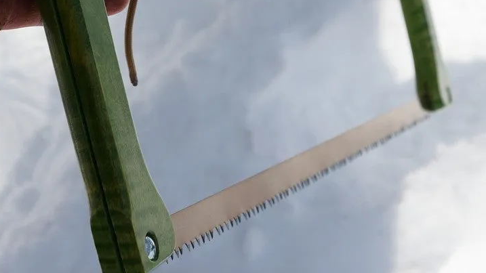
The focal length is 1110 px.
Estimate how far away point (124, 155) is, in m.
0.66
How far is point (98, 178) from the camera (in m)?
0.66
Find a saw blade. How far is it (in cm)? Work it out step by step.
Position in the image: (286, 177)
Endpoints: (176, 236), (422, 108)
Size in pixels = √((422 − 176)² + (236 − 108)²) = 277 px
Actual size ≈ 22.0 cm
Distance from the camera = focal length × actual size / size in pixels = 1110 × 22.0 / 277 = 88.2 cm
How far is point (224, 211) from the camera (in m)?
0.78
